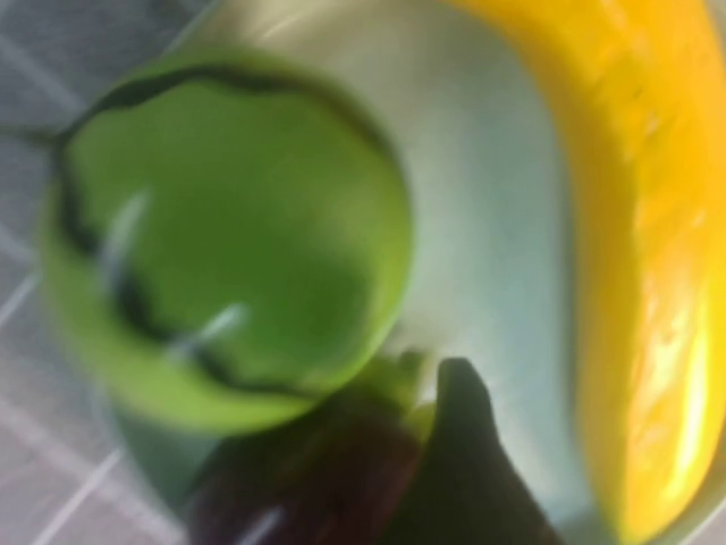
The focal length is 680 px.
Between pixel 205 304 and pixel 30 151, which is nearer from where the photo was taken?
pixel 205 304

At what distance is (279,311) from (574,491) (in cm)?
12.7

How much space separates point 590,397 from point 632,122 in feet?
0.25

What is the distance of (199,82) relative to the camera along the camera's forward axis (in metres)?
0.13

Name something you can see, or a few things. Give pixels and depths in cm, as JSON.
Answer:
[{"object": "banana", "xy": [641, 261], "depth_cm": 17.0}]

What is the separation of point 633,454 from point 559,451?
0.03 metres

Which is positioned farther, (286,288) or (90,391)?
(90,391)

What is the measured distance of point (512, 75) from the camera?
0.18m

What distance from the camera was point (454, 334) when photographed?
195 millimetres

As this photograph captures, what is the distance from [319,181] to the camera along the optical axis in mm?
132

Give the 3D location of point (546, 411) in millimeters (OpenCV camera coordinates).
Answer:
(57, 39, 203)

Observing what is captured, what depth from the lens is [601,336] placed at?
18.3 cm

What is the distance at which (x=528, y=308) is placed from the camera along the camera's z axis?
0.644ft

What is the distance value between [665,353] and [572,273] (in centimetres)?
3.4

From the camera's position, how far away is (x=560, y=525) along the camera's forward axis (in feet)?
0.69

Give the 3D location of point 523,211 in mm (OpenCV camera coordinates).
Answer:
(47, -19, 190)

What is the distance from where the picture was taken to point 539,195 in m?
0.19
